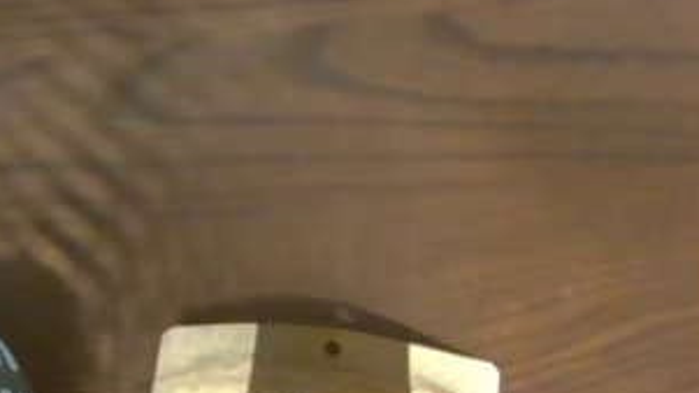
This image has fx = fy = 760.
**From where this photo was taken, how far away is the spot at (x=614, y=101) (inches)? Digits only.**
15.3

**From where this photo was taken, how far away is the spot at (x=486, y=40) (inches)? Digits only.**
15.7

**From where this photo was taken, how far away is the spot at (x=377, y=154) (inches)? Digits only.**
15.0

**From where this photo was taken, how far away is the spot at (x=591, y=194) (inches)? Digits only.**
14.8

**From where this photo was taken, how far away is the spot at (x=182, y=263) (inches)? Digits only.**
14.3

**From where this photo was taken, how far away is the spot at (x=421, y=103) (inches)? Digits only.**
15.3

